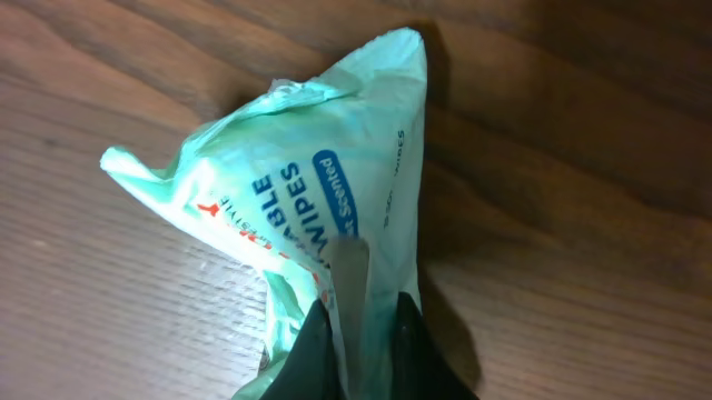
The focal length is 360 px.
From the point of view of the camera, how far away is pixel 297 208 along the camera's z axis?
72mm

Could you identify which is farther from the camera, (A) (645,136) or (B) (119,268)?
(B) (119,268)

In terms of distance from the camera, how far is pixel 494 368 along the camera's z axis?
117 mm

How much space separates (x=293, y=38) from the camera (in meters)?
0.103

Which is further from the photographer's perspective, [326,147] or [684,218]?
[684,218]

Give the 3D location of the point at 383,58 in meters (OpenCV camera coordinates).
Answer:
(0.008, -0.035, 0.090)

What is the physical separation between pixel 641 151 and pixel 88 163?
16.8 cm

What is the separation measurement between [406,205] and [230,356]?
0.281 feet

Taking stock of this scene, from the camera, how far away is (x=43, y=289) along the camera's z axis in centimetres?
12.6

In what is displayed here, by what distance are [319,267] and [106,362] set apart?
0.110m

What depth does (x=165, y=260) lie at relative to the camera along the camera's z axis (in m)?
0.120

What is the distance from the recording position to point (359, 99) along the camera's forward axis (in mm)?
83

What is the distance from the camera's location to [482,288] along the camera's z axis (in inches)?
4.40

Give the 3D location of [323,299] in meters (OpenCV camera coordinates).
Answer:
(-0.006, 0.021, 0.076)

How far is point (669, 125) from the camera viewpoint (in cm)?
9.9

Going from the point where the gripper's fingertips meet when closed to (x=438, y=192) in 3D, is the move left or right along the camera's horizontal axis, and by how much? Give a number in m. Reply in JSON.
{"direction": "right", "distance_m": 0.026}

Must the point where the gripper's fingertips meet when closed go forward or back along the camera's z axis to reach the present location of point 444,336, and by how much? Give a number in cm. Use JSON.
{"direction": "forward", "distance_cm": 2.1}

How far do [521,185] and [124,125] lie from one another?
123 millimetres

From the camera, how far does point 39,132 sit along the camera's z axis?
116 millimetres

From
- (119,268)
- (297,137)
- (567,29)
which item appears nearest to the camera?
(297,137)

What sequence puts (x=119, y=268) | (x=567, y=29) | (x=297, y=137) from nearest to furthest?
1. (x=297, y=137)
2. (x=567, y=29)
3. (x=119, y=268)

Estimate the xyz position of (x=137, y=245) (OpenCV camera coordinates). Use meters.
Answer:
(-0.072, 0.016, 0.120)

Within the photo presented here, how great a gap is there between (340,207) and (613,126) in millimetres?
83

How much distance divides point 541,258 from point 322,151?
7.7cm

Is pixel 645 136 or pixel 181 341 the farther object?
pixel 181 341

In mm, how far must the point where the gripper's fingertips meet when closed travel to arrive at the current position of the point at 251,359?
50

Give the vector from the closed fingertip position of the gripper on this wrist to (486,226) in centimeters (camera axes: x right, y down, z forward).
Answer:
(4.0, -2.7, 1.3)
